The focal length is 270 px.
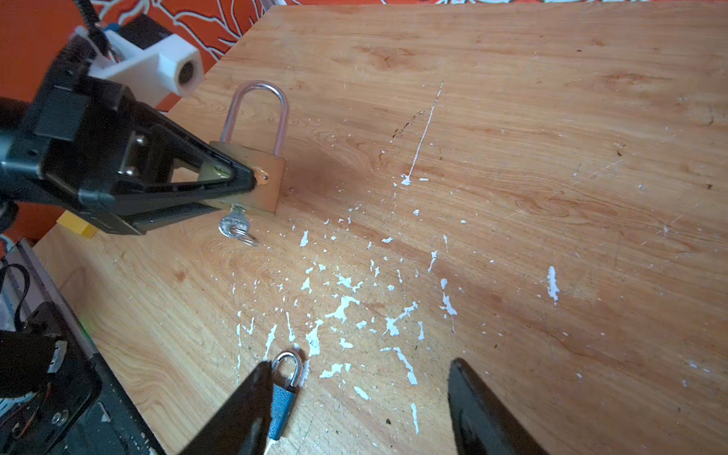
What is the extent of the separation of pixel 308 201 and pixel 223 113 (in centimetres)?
30.0

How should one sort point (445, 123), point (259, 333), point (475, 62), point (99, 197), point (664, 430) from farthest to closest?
point (475, 62)
point (445, 123)
point (259, 333)
point (664, 430)
point (99, 197)

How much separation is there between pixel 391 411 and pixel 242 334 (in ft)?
0.560

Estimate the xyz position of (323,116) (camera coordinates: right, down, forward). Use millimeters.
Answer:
(-64, -166, 423)

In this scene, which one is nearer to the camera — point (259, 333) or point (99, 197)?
point (99, 197)

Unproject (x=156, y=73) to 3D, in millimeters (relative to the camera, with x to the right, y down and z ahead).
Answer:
(-156, -109, 197)

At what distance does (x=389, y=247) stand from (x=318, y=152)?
7.21 inches

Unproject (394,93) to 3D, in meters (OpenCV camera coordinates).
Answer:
(0.046, -0.191, 0.403)

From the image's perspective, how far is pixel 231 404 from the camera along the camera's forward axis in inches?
2.88

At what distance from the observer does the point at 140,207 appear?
16.2 centimetres

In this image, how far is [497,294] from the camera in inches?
9.61

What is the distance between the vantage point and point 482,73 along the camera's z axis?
37.5 centimetres

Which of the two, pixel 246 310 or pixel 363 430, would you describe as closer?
pixel 363 430

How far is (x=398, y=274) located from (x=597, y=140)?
0.251 metres

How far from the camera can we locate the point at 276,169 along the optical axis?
0.686ft

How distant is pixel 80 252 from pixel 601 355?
673 millimetres

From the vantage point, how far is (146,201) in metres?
0.160

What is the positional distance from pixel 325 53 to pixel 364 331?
1.590 feet

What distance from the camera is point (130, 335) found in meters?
0.327

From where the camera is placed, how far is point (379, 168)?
0.346 metres

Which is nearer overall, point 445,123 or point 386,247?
point 386,247

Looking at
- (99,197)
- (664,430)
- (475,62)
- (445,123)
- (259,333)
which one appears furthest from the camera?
(475,62)

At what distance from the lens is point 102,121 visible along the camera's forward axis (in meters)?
0.150
